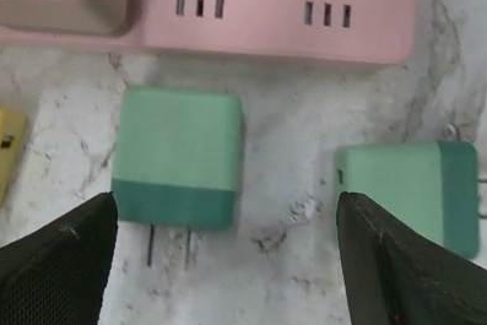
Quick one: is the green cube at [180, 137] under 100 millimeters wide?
Yep
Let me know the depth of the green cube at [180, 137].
Approximately 173 millimeters
